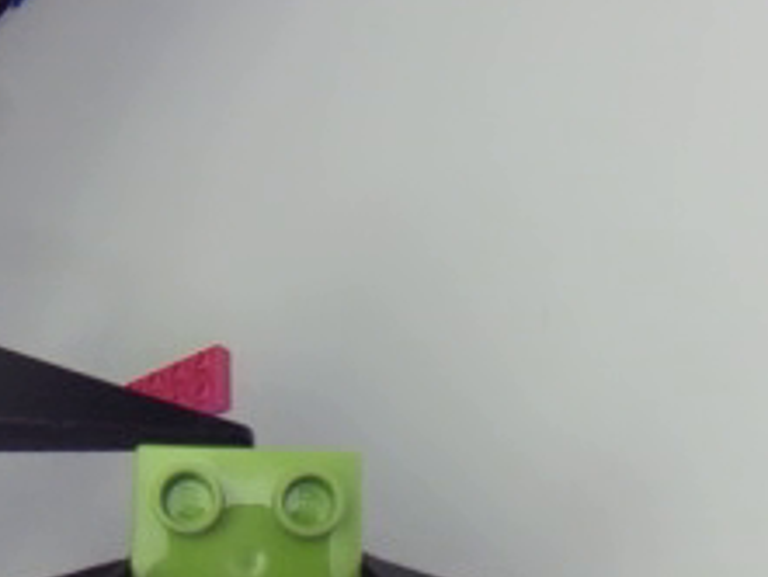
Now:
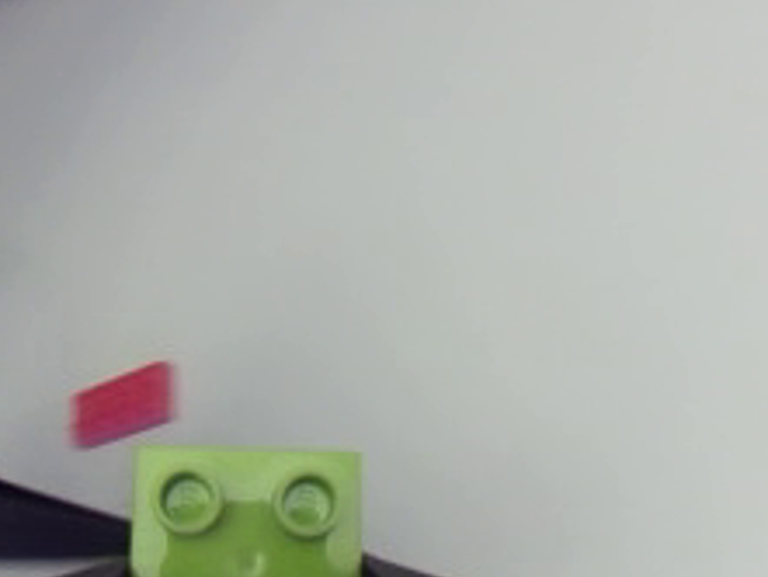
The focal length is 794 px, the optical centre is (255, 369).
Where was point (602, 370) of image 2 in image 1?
[693, 348]
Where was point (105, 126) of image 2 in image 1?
[151, 107]
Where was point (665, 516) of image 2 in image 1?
[765, 510]
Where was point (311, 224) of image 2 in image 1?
[369, 198]
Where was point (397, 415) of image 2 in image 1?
[470, 402]
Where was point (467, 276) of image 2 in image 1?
[541, 248]
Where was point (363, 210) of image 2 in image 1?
[425, 181]
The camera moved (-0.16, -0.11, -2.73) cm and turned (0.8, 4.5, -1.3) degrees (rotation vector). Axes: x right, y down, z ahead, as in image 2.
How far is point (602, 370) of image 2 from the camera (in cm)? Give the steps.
Match in image 1: (693, 348)
Lens distortion: too large to triangulate
Depth ≈ 27.5 cm
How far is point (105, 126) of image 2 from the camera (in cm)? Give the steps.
Match in image 1: (151, 107)
Lens distortion: too large to triangulate
Depth ≈ 54.6 cm
